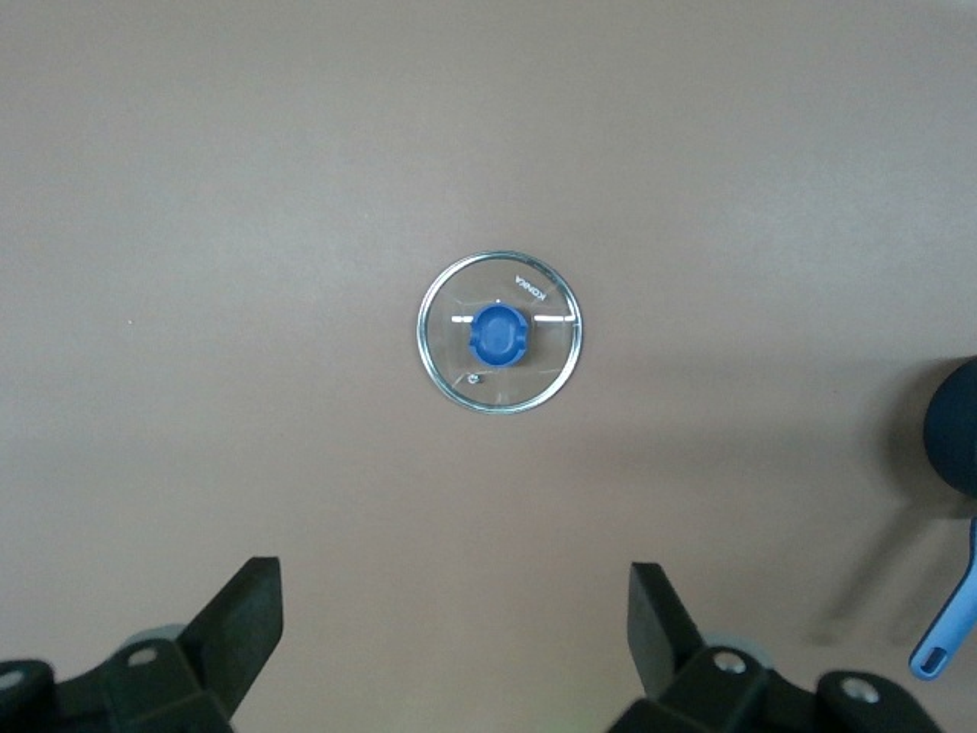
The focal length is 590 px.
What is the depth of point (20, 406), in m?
0.661
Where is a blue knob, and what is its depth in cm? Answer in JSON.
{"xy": [499, 329], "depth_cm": 56.8}
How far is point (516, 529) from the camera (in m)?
0.654
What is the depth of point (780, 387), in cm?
62.3
